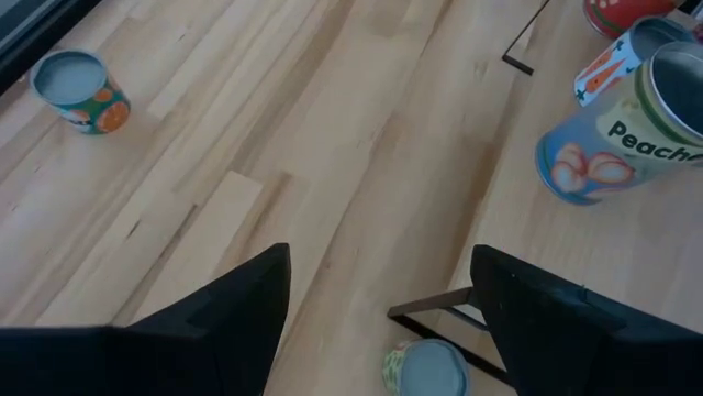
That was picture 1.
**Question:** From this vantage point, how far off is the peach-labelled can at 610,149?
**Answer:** about 0.220 m

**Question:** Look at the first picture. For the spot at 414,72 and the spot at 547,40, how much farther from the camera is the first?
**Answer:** about 0.145 m

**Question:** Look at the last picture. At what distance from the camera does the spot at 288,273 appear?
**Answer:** about 0.102 m

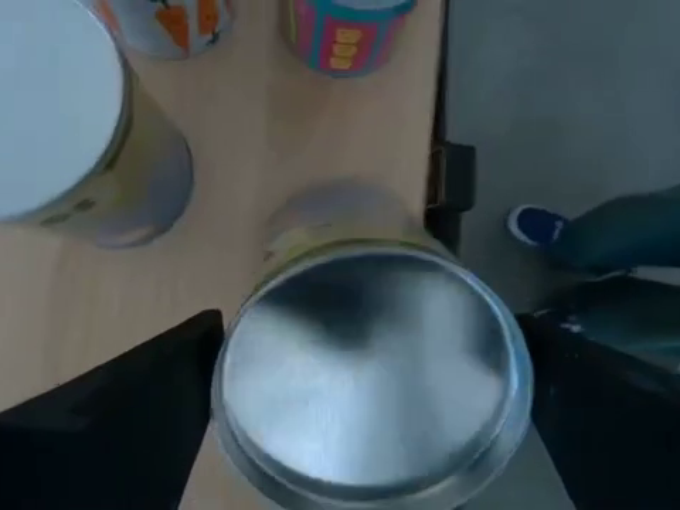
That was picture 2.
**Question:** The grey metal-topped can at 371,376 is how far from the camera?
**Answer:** about 0.097 m

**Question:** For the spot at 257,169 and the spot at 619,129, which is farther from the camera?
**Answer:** the spot at 619,129

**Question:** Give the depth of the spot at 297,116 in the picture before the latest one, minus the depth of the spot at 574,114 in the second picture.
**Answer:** -0.849 m

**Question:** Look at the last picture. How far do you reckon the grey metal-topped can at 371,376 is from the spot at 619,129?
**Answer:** about 1.481 m

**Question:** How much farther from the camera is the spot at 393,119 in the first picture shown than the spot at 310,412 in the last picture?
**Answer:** 0.356 m

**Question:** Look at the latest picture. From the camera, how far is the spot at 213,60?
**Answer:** about 0.219 m

